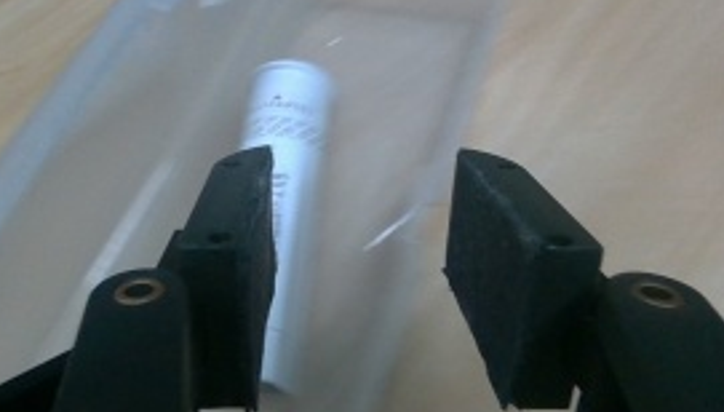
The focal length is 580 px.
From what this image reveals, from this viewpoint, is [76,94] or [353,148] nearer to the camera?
[76,94]

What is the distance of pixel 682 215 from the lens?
6.23 inches

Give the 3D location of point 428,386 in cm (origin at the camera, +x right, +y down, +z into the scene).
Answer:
(1.6, 4.4, 14.4)

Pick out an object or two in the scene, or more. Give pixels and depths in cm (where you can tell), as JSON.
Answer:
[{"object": "white tube", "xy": [297, 119], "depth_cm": 16.9}, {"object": "clear plastic box", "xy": [148, 60]}]

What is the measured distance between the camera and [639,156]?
168 millimetres

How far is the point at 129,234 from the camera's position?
0.581 feet

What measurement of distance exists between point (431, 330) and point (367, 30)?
0.362 ft

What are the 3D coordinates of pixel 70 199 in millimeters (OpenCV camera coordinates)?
(-53, -1, 101)

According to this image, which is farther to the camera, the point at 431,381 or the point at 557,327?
the point at 431,381

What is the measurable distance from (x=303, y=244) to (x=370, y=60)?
0.075 m

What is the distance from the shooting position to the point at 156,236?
175 millimetres

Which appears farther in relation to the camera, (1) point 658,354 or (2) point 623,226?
(2) point 623,226

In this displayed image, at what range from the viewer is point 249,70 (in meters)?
0.204

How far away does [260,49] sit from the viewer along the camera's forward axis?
0.685ft

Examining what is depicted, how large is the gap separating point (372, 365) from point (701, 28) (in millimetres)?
146

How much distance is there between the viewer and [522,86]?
18.5 centimetres

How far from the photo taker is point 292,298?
0.153 metres

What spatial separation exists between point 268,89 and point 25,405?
0.125m
